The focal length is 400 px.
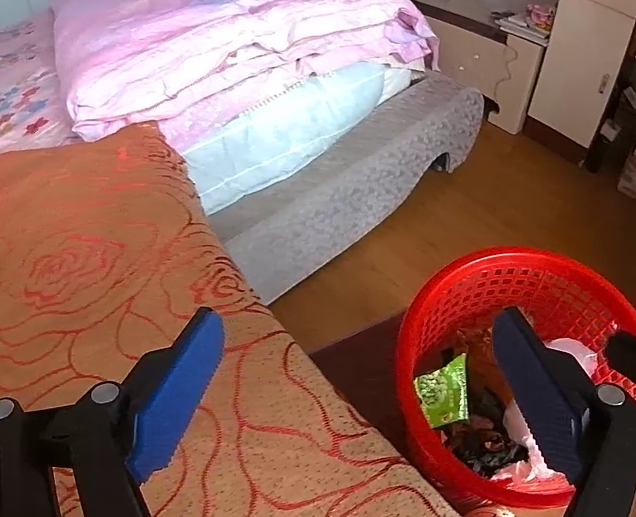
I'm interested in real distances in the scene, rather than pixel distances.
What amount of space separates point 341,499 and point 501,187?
1212 mm

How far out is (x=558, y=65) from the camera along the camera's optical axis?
107.8 centimetres

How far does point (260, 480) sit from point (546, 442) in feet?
0.411

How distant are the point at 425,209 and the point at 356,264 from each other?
28.2cm

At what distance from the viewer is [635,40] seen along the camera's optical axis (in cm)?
80.2

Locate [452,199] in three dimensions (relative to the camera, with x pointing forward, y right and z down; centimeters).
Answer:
(113.4, 40.0, -17.1)

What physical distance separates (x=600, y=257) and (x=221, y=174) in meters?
1.039

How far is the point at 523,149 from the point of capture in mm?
1304

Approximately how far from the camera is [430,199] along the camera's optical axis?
3.704 feet

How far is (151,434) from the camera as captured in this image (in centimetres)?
7.5

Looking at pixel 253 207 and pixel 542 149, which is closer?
pixel 253 207

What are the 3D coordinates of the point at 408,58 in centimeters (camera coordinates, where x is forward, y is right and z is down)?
(91.7, 22.6, -51.0)

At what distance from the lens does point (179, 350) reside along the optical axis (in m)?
0.095

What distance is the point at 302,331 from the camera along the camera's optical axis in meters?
0.889

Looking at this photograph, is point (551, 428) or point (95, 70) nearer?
point (551, 428)

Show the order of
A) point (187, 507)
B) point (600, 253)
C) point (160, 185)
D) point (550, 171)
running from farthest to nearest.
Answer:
point (550, 171) → point (600, 253) → point (160, 185) → point (187, 507)

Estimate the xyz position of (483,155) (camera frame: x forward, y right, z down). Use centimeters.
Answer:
(128.0, 57.9, -35.3)

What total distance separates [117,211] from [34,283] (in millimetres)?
82

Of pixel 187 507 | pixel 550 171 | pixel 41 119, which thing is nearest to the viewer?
pixel 187 507

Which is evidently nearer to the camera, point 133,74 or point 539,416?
point 539,416

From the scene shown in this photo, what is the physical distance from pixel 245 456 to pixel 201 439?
0.073 ft

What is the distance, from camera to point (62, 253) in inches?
9.33

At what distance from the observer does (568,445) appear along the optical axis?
0.065 metres
